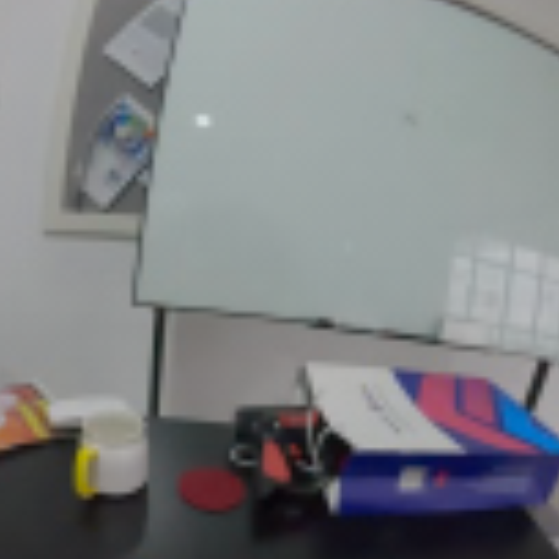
measured distance the point at <205, 287> to the yellow cup at <112, 452> ... 532 millimetres.
range the whiteboard at <375, 145> to the point at <227, 271> ... 430 millimetres.
depth of the whiteboard at <375, 145> ... 1034 millimetres.
